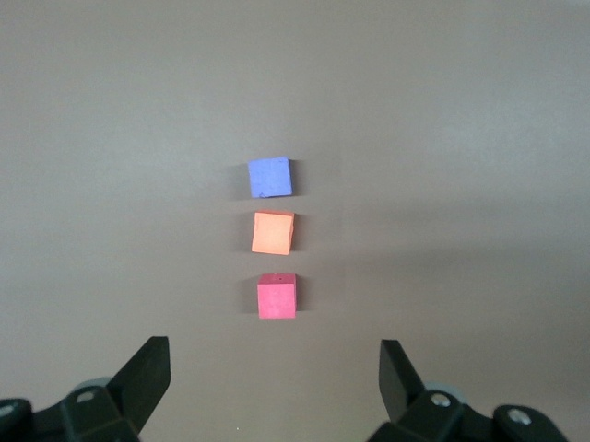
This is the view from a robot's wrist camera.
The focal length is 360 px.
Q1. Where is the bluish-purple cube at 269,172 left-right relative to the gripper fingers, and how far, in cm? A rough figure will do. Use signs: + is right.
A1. -3

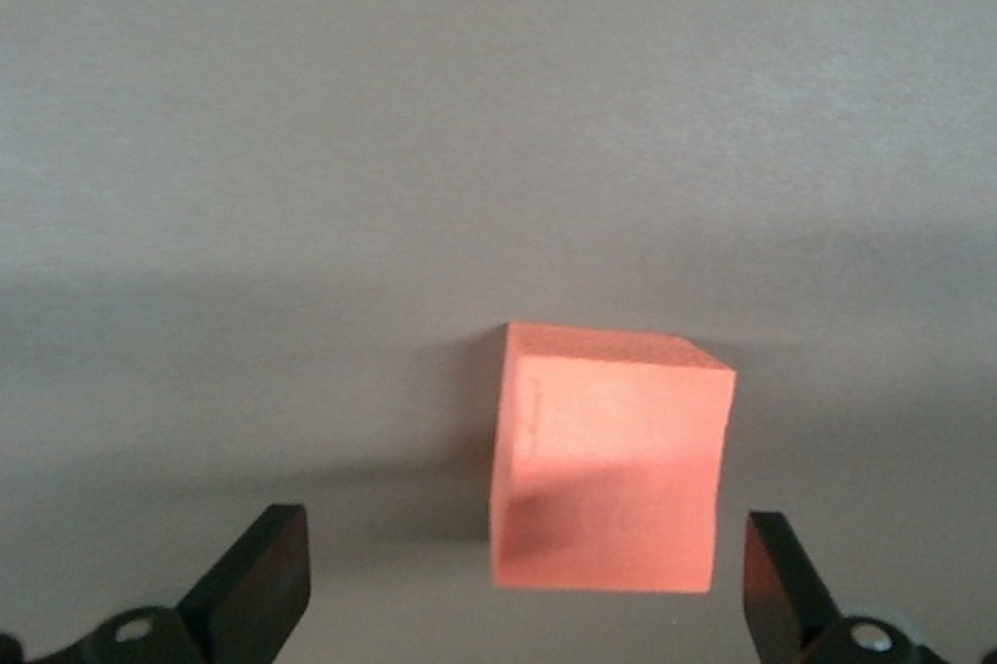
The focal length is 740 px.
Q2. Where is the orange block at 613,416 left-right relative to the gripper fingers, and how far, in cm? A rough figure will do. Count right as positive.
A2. 2

